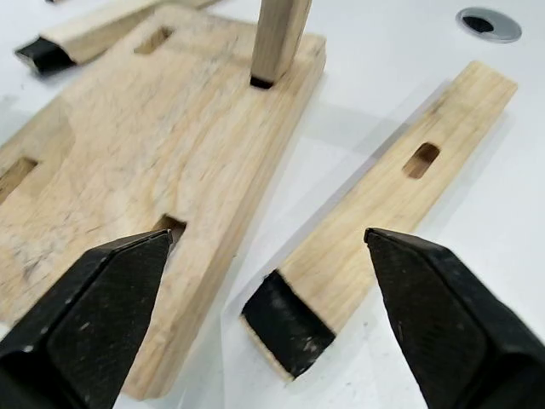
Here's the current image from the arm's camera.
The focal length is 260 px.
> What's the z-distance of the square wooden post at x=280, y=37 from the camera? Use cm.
The distance between the camera and the square wooden post at x=280, y=37 comes out to 14.9 centimetres.
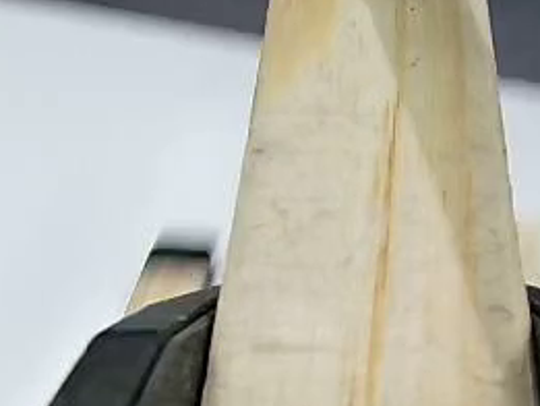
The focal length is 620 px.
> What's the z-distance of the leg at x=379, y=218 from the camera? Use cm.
The distance between the camera and the leg at x=379, y=218 comes out to 8.5 centimetres.
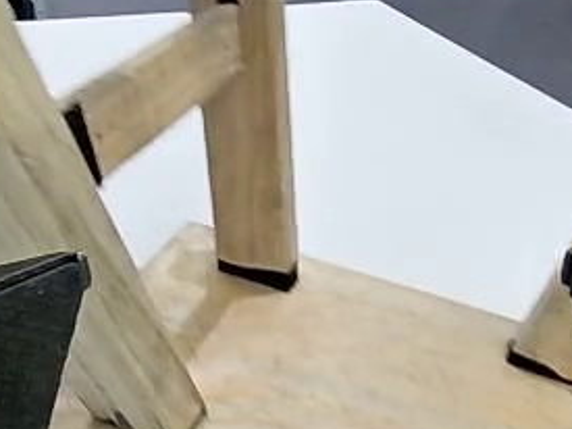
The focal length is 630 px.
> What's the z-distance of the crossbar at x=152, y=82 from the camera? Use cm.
The distance between the camera and the crossbar at x=152, y=82 comes out to 18.5 centimetres.
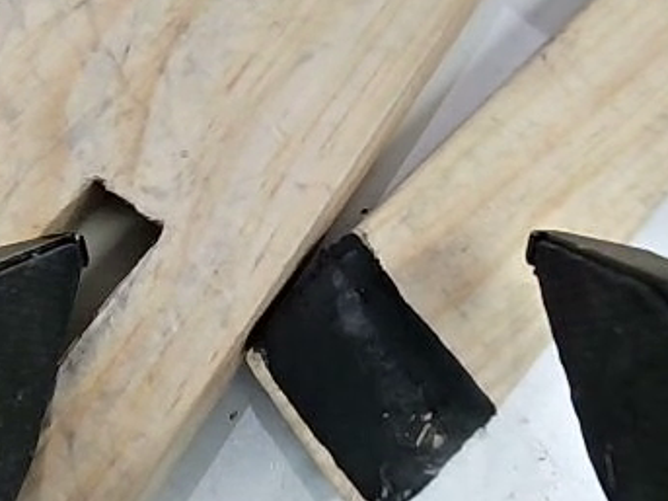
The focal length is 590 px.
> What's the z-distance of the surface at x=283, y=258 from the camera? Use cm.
The distance between the camera and the surface at x=283, y=258 comes out to 9.7 centimetres.
